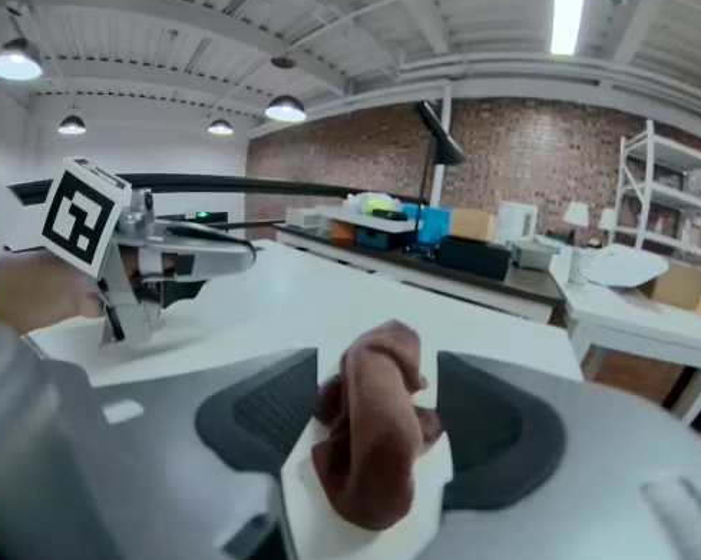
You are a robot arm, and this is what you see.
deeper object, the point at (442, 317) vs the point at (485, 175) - the point at (485, 175)
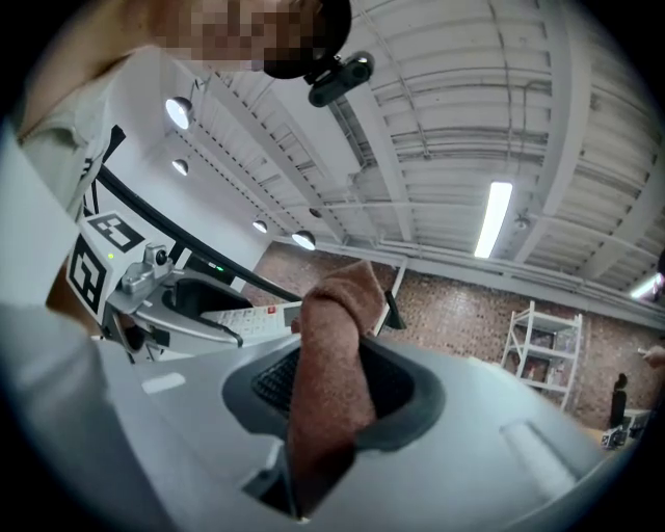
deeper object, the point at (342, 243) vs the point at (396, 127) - the point at (342, 243)
